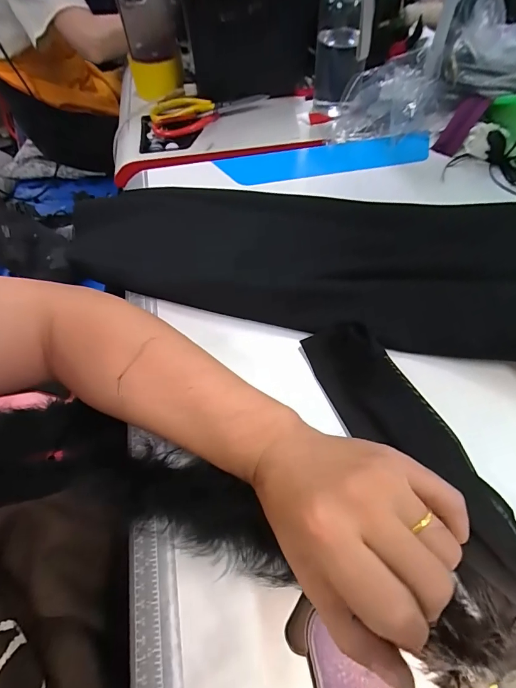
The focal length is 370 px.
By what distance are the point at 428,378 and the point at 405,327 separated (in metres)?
0.064

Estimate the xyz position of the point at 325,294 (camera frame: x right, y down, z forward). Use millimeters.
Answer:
(63, -46, 341)

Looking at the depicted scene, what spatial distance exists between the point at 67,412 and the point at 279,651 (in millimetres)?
528

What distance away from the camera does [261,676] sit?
22.5 cm

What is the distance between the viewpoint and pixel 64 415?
626 millimetres

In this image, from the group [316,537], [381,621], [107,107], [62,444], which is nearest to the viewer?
[381,621]

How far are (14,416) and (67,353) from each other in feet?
1.436

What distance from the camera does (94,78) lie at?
1.107m

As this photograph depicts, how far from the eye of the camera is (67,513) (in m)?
0.389

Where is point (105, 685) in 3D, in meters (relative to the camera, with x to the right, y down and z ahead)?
(-0.132, 0.297, 0.319)

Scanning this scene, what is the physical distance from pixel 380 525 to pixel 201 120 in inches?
23.68

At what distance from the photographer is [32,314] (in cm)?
27.9

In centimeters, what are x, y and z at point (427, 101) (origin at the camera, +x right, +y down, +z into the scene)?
(23.2, -33.2, 50.3)

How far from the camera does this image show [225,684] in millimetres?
222

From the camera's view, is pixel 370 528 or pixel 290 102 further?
pixel 290 102

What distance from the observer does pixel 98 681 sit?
0.320 m

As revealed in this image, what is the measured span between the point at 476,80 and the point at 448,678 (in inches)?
24.84

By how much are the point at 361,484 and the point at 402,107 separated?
512 millimetres

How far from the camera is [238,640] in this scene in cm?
23.3

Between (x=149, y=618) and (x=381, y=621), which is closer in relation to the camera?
(x=381, y=621)

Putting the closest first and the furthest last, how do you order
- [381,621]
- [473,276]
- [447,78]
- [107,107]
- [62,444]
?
[381,621] → [473,276] → [447,78] → [62,444] → [107,107]

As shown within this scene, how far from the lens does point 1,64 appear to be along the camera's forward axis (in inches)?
34.76

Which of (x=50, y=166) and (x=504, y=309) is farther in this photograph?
(x=50, y=166)
